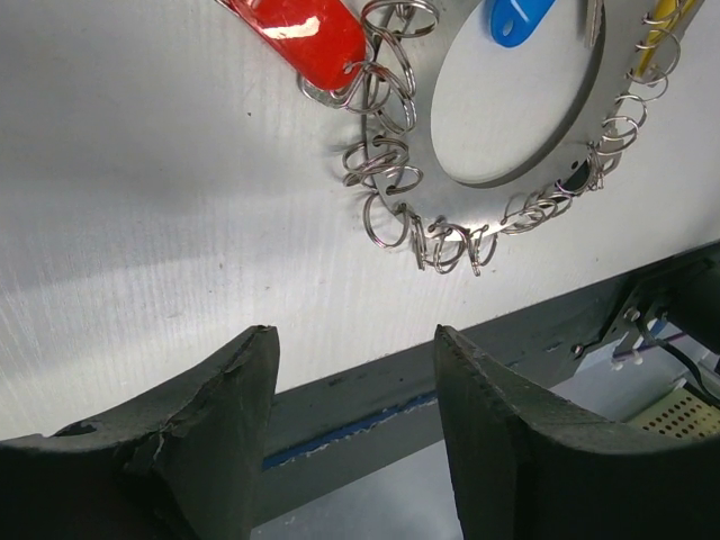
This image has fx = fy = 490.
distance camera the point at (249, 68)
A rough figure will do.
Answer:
14 cm
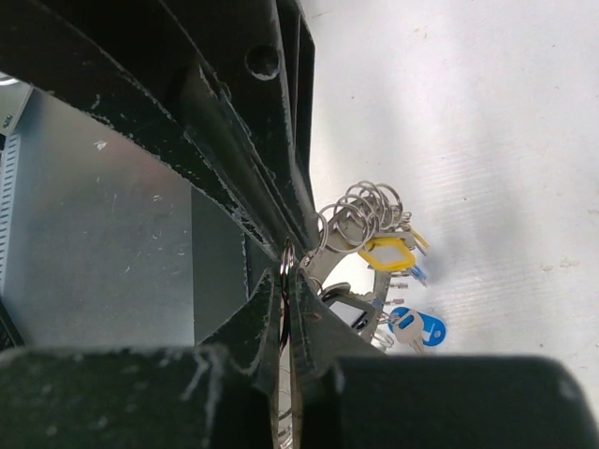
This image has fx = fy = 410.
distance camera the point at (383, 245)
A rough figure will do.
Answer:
20 cm
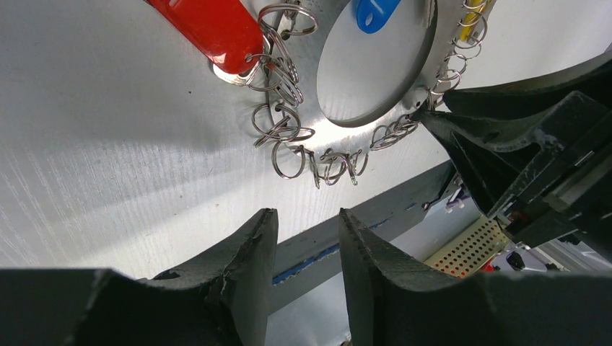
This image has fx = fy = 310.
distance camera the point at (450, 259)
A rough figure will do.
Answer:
70 cm
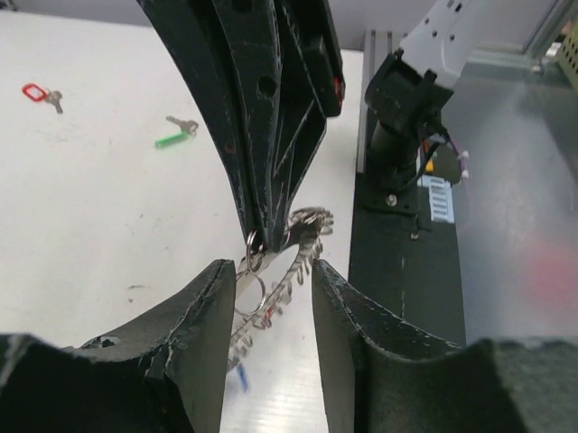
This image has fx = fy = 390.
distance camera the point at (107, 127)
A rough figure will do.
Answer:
56 cm
